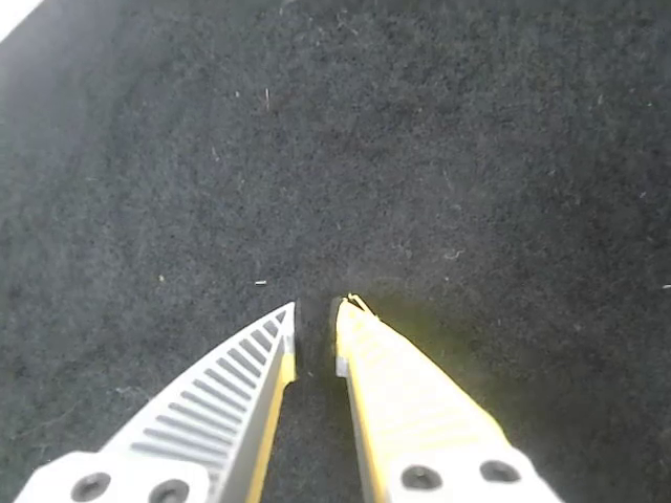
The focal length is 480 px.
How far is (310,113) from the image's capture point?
0.129 metres

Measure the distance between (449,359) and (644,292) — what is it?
0.190ft

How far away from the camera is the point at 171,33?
127 mm

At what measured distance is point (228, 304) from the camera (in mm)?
132

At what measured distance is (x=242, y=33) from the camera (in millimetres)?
127

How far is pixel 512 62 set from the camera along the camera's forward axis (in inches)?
5.08

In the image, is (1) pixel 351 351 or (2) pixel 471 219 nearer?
(1) pixel 351 351

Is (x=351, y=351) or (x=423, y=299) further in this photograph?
(x=423, y=299)

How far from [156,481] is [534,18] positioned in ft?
0.453

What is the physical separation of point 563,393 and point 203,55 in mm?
136

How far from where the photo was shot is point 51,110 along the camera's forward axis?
0.128m

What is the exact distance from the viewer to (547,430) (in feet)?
0.447

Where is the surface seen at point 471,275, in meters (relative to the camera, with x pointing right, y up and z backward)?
(0.041, -0.008, -0.133)

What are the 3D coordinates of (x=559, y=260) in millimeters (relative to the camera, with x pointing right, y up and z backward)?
(66, -4, -134)

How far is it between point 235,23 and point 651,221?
12.6 centimetres

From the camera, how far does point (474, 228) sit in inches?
5.20

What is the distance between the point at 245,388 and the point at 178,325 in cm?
4.4

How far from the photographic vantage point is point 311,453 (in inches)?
5.34

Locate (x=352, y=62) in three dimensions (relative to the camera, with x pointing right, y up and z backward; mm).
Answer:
(8, 49, -128)

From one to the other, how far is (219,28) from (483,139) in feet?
0.252
